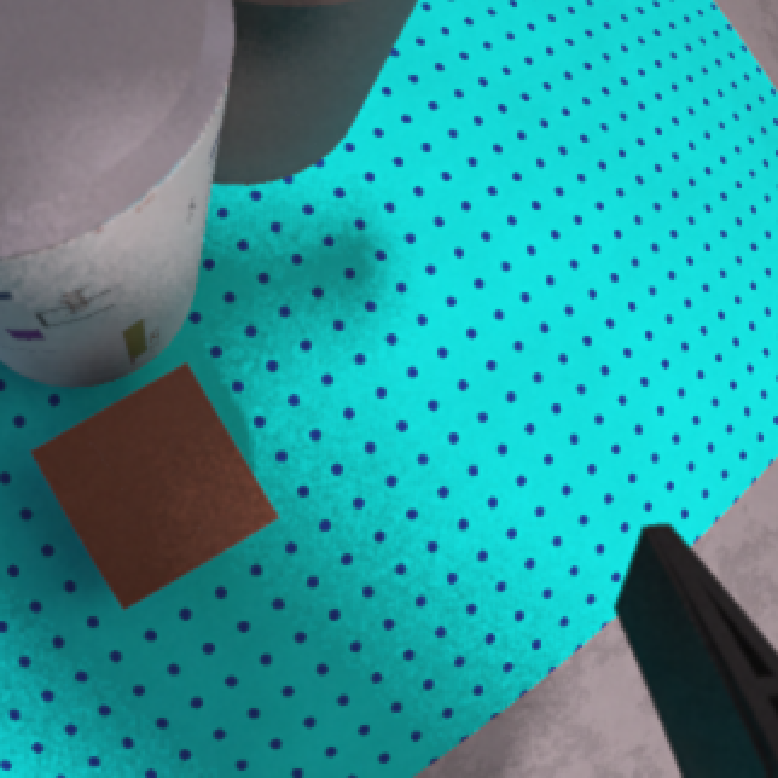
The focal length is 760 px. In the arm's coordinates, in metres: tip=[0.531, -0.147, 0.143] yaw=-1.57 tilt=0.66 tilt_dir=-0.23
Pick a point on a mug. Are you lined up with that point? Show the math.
Mug: at (310, 35)
Going straight down, the gripper lands at: (239, 537)
Offset right in the picture ≈ 0.007 m
Offset up in the picture ≈ 0.099 m
Picture right, in the arm's axes = (cos(yaw), sin(yaw)) = (cos(-1.57), sin(-1.57)) = (0.001, -1.000)
Picture up, in the arm's axes = (-sin(yaw), cos(yaw)) = (1.000, 0.001)
Move = offset right × picture right + offset up × picture up = 0.007 × (0.001, -1.000) + 0.099 × (1.000, 0.001) = (0.099, -0.007) m
New position = tip + move = (0.531, -0.147) + (0.099, -0.007) = (0.630, -0.154) m
Length of the move = √(0.099² + (-0.007)²) = 0.099 m
Lined up (within 0.02 m)? 0.099 ≥ 0.02, so no
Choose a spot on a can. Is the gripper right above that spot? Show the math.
Can: at (20, 122)
Going straight down, the gripper lands at: (239, 537)
Offset right in the picture ≈ -0.036 m
Offset up in the picture ≈ 0.052 m
Picture right, in the arm's axes = (cos(yaw), sin(yaw)) = (cos(-1.57), sin(-1.57)) = (0.001, -1.000)
Picture up, in the arm's axes = (-sin(yaw), cos(yaw)) = (1.000, 0.001)
Move = offset right × picture right + offset up × picture up = -0.036 × (0.001, -1.000) + 0.052 × (1.000, 0.001) = (0.052, 0.036) m
New position = tip + move = (0.531, -0.147) + (0.052, 0.036) = (0.583, -0.111) m
Length of the move = √(0.052² + 0.036²) = 0.063 m
Lined up (within 0.02 m)? 0.063 ≥ 0.02, so no
